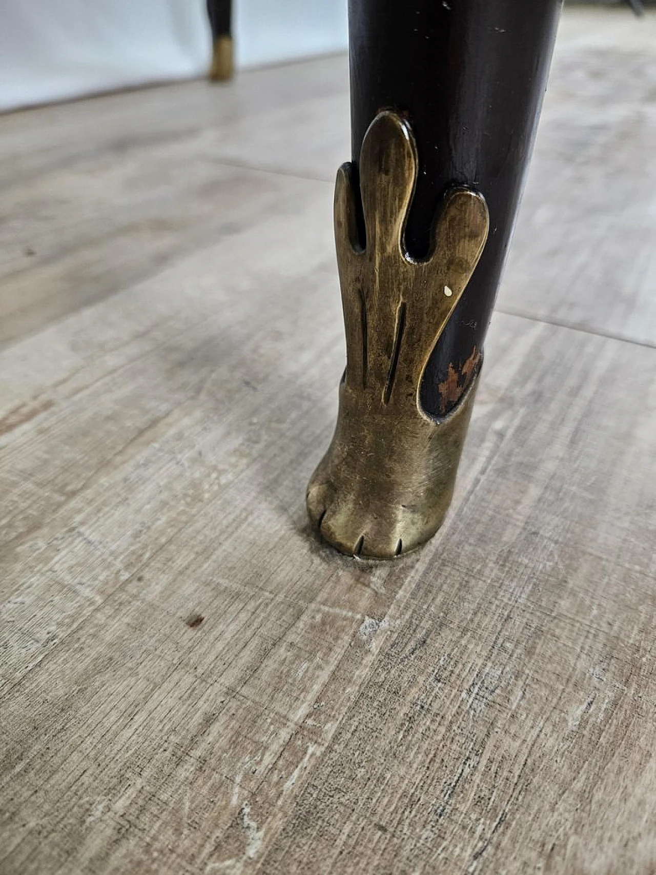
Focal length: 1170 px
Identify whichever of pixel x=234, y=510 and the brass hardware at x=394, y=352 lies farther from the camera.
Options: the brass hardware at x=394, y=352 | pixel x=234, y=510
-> pixel x=234, y=510
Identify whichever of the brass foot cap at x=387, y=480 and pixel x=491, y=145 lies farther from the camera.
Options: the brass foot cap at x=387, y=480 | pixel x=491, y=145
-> the brass foot cap at x=387, y=480
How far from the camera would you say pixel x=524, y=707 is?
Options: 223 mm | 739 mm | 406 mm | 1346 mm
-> 223 mm
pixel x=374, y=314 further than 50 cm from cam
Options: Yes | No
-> No
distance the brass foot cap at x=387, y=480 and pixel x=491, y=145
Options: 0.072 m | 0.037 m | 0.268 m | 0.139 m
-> 0.072 m
